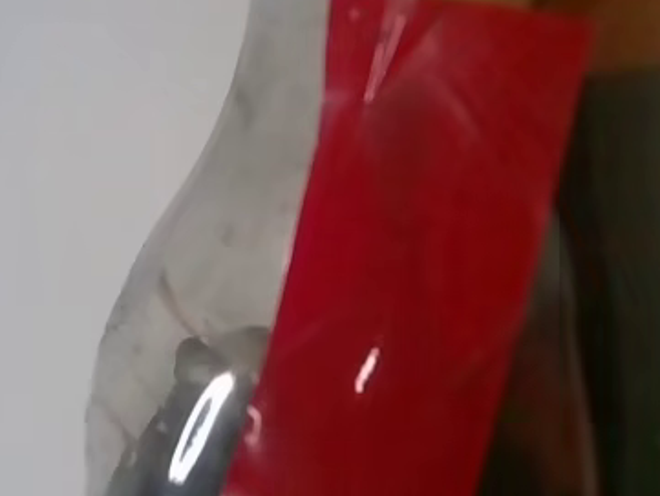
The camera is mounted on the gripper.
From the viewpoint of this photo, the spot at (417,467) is 6.0 centimeters away.
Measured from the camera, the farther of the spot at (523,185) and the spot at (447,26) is the spot at (447,26).
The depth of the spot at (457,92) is 10.8 centimeters.
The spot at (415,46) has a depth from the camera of 12.2 centimeters.
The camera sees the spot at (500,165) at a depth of 10.1 centimeters.
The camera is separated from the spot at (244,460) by 5.9 centimeters.
